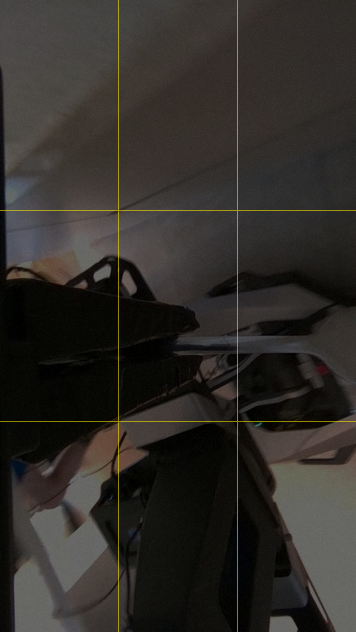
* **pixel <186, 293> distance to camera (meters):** 1.323
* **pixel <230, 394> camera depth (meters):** 0.939
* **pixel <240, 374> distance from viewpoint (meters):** 0.927
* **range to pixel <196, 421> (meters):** 0.467
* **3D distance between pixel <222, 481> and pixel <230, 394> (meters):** 0.539
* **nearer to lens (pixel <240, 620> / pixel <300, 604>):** pixel <240, 620>
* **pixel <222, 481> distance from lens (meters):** 0.411
